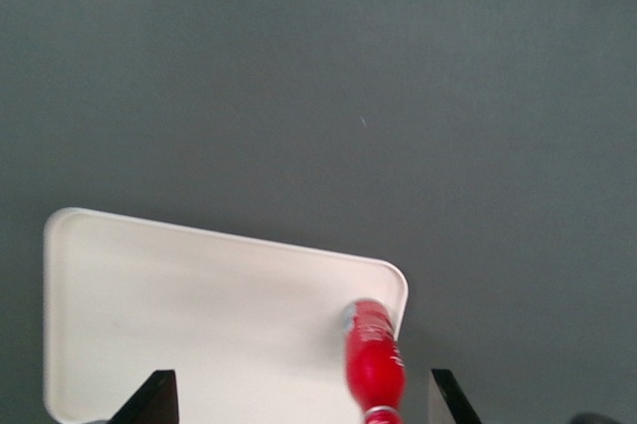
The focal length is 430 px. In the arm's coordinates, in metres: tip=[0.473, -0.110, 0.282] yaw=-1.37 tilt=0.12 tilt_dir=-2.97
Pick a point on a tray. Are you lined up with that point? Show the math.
Tray: at (187, 330)
Where the gripper would land: (317, 213)
Gap right in the image ≈ -0.148 m
Gap up in the image ≈ -0.129 m
Image right, in the arm's axes = (cos(yaw), sin(yaw)) = (cos(-1.37), sin(-1.37)) = (0.199, -0.980)
Image up, in the arm's axes = (-sin(yaw), cos(yaw)) = (0.980, 0.199)
Move = gap right × image right + gap up × image up = -0.148 × (0.199, -0.980) + (-0.129) × (0.980, 0.199) = (-0.156, 0.119) m
Target = tip + move = (0.473, -0.110) + (-0.156, 0.119) = (0.317, 0.009) m
Length of the move = √((-0.156)² + 0.119²) = 0.196 m
Lined up (within 0.02 m)? 0.196 ≥ 0.02, so no
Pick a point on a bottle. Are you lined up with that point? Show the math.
Bottle: at (372, 372)
Where the gripper would land: (317, 213)
Gap right in the image ≈ 0.044 m
Gap up in the image ≈ -0.103 m
Image right, in the arm's axes = (cos(yaw), sin(yaw)) = (cos(-1.37), sin(-1.37)) = (0.199, -0.980)
Image up, in the arm's axes = (-sin(yaw), cos(yaw)) = (0.980, 0.199)
Move = gap right × image right + gap up × image up = 0.044 × (0.199, -0.980) + (-0.103) × (0.980, 0.199) = (-0.092, -0.064) m
Target = tip + move = (0.473, -0.110) + (-0.092, -0.064) = (0.381, -0.174) m
Length of the move = √((-0.092)² + (-0.064)²) = 0.112 m
Lined up (within 0.02 m)? 0.112 ≥ 0.02, so no
